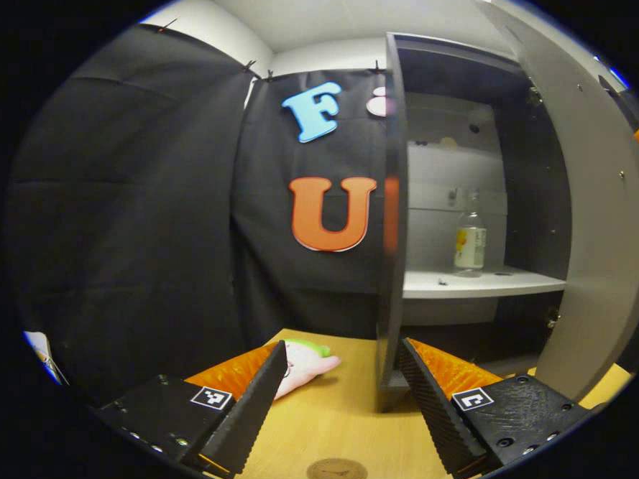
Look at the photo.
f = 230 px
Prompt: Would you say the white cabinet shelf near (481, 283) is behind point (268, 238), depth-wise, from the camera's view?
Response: No

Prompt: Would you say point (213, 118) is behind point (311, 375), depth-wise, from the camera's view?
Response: Yes

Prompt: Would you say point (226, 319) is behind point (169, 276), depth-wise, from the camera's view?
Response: Yes

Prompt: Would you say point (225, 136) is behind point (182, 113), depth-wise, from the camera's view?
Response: Yes

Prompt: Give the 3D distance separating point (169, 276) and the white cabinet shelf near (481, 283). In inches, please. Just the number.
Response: 31.8

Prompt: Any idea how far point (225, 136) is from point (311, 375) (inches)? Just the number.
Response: 36.0

